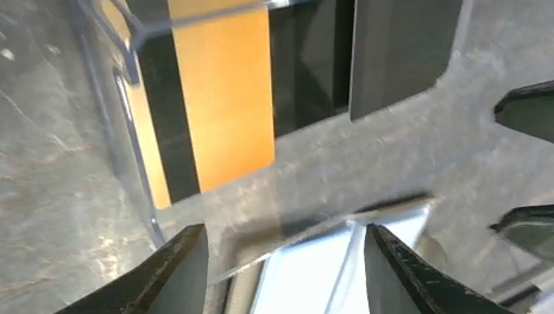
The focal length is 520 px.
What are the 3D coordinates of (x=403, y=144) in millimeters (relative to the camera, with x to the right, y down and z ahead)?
(76, -7, 306)

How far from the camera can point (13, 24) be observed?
0.527ft

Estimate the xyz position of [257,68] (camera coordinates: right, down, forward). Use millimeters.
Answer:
(-7, -33, 194)

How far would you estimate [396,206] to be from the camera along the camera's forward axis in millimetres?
338

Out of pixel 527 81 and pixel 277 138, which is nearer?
pixel 277 138

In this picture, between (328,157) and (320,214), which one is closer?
(328,157)

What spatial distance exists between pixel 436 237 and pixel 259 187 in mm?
201

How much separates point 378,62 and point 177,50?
119 mm

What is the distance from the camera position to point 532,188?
0.453 m

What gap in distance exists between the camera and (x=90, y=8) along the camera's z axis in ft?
0.558

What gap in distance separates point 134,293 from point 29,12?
10.9 centimetres

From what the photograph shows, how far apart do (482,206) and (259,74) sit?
0.944ft

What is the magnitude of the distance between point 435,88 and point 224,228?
0.474ft

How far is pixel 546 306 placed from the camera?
25.83 inches

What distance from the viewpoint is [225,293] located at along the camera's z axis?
288 mm

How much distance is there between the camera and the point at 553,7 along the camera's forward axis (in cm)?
31.7

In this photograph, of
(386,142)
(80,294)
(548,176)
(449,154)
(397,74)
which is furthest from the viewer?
(548,176)

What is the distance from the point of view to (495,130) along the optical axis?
0.358m

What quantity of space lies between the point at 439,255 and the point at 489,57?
0.578ft

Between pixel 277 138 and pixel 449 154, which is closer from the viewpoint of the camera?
pixel 277 138

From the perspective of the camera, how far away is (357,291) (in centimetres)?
34.7

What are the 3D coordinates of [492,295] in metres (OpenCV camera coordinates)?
(0.236, 0.151, 0.550)

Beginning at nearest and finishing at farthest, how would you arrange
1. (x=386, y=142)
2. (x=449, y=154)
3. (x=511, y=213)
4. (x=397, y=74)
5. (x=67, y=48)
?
(x=511, y=213)
(x=67, y=48)
(x=397, y=74)
(x=386, y=142)
(x=449, y=154)
